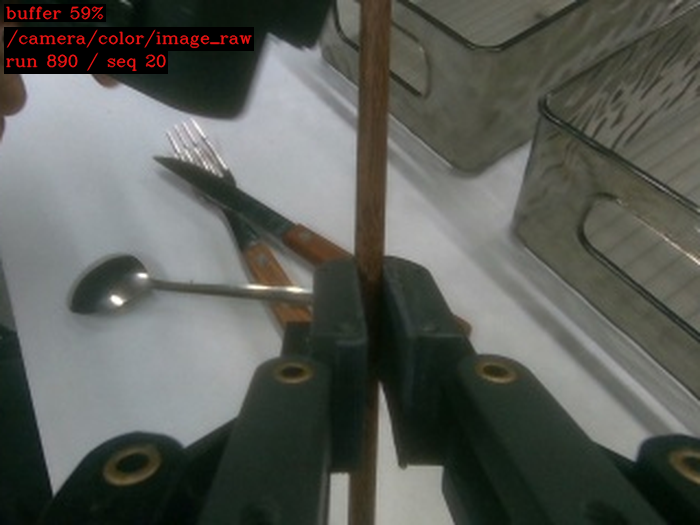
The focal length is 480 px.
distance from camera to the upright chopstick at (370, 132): 7.9 centimeters
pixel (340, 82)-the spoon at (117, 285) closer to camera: the spoon at (117, 285)
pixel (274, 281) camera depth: 22.1 centimeters
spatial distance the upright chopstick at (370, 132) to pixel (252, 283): 16.8 centimeters
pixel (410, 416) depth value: 7.4 centimeters
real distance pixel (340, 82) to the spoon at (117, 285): 18.6 centimeters
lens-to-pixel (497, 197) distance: 24.8 centimeters
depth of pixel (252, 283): 23.6 centimeters
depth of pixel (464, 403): 6.5 centimeters
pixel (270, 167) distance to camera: 27.7 centimeters
